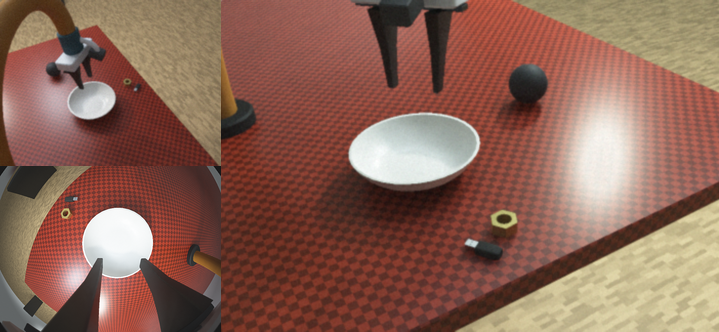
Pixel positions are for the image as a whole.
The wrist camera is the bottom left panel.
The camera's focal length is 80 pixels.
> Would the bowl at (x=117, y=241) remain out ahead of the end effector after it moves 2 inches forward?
Yes.
